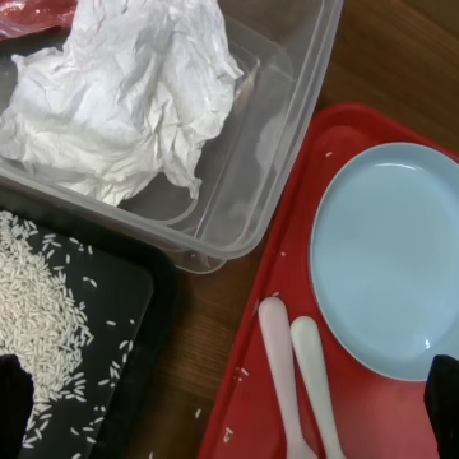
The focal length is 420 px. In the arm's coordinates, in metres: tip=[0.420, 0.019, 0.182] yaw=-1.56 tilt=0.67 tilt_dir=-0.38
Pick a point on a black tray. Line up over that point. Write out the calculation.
Black tray: at (133, 298)
Spot straight below the gripper: (144, 322)
Offset right in the image ~ -0.007 m
Offset up in the image ~ 0.015 m
Image right, in the arm's axes = (cos(yaw), sin(yaw)) = (cos(-1.56), sin(-1.56)) = (0.011, -1.000)
Image up, in the arm's axes = (-sin(yaw), cos(yaw)) = (1.000, 0.011)
Move = offset right * image right + offset up * image up = -0.007 * (0.011, -1.000) + 0.015 * (1.000, 0.011) = (0.015, 0.007) m
Goal = tip + move = (0.420, 0.019) + (0.015, 0.007) = (0.435, 0.026) m
Length of the move = sqrt(0.015**2 + 0.007**2) = 0.017 m
Lined up already (within 0.02 m)? 0.017 < 0.02, so yes
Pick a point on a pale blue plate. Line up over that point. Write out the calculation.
Pale blue plate: at (408, 254)
Spot straight below the gripper: (144, 322)
Offset right in the image ~ 0.213 m
Offset up in the image ~ 0.052 m
Image right, in the arm's axes = (cos(yaw), sin(yaw)) = (cos(-1.56), sin(-1.56)) = (0.011, -1.000)
Image up, in the arm's axes = (-sin(yaw), cos(yaw)) = (1.000, 0.011)
Move = offset right * image right + offset up * image up = 0.213 * (0.011, -1.000) + 0.052 * (1.000, 0.011) = (0.054, -0.212) m
Goal = tip + move = (0.420, 0.019) + (0.054, -0.212) = (0.474, -0.193) m
Length of the move = sqrt(0.054**2 + (-0.212)**2) = 0.219 m
Lined up already (within 0.02 m)? 0.219 >= 0.02, so no
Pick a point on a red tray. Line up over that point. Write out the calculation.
Red tray: at (385, 431)
Spot straight below the gripper: (144, 322)
Offset right in the image ~ 0.186 m
Offset up in the image ~ -0.085 m
Image right, in the arm's axes = (cos(yaw), sin(yaw)) = (cos(-1.56), sin(-1.56)) = (0.011, -1.000)
Image up, in the arm's axes = (-sin(yaw), cos(yaw)) = (1.000, 0.011)
Move = offset right * image right + offset up * image up = 0.186 * (0.011, -1.000) + (-0.085) * (1.000, 0.011) = (-0.083, -0.187) m
Goal = tip + move = (0.420, 0.019) + (-0.083, -0.187) = (0.337, -0.168) m
Length of the move = sqrt((-0.083)**2 + (-0.187)**2) = 0.205 m
Lined up already (within 0.02 m)? 0.205 >= 0.02, so no
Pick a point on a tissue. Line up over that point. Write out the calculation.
Tissue: at (121, 101)
Spot straight below the gripper: (144, 322)
Offset right in the image ~ -0.023 m
Offset up in the image ~ 0.131 m
Image right, in the arm's axes = (cos(yaw), sin(yaw)) = (cos(-1.56), sin(-1.56)) = (0.011, -1.000)
Image up, in the arm's axes = (-sin(yaw), cos(yaw)) = (1.000, 0.011)
Move = offset right * image right + offset up * image up = -0.023 * (0.011, -1.000) + 0.131 * (1.000, 0.011) = (0.131, 0.024) m
Goal = tip + move = (0.420, 0.019) + (0.131, 0.024) = (0.551, 0.043) m
Length of the move = sqrt(0.131**2 + 0.024**2) = 0.133 m
Lined up already (within 0.02 m)? 0.133 >= 0.02, so no
